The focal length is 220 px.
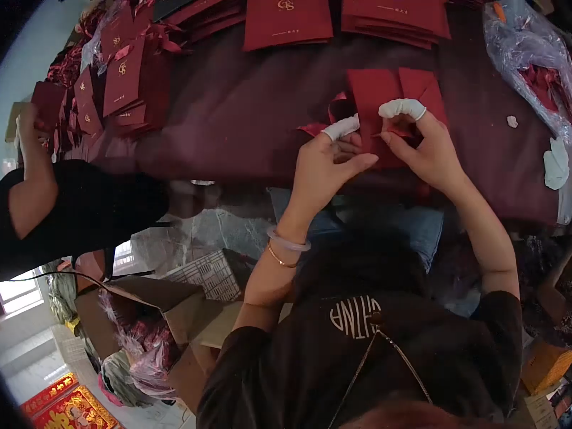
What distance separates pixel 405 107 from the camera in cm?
18.3

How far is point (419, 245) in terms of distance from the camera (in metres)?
0.467

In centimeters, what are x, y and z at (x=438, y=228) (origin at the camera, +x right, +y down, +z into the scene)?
(39.6, 3.6, 47.2)

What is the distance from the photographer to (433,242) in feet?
1.533

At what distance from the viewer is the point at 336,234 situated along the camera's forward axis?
1.679 feet

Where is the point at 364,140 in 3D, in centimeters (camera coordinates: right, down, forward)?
(9.5, -9.1, 24.5)

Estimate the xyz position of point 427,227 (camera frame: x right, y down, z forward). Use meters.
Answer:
(0.359, 0.033, 0.472)

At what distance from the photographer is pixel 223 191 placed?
1.089 m

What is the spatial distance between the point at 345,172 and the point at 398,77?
158 mm

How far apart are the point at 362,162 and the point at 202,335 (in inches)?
28.29

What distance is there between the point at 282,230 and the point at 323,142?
119 millimetres

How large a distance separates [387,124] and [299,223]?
0.165 meters

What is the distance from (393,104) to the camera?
0.190 metres

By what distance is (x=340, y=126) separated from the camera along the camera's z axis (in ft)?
0.795

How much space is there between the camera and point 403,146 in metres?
0.215

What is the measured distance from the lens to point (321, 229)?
1.729 feet
